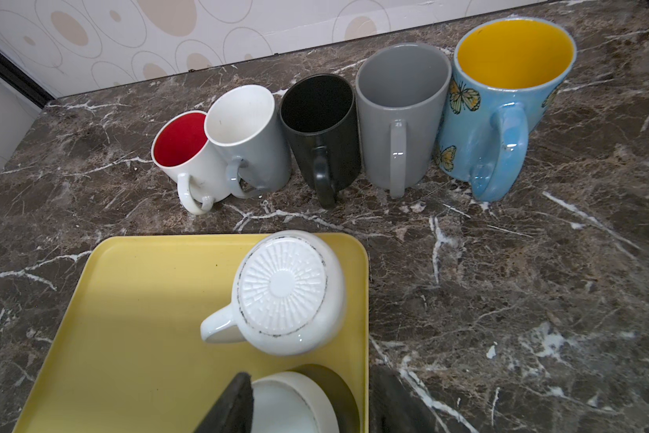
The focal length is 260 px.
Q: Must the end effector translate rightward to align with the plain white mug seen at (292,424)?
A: Nope
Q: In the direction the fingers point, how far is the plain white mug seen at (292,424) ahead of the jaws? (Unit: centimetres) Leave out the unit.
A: 2.6
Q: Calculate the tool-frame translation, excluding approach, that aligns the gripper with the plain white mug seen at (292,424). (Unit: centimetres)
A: left by 1.1; down by 7.0
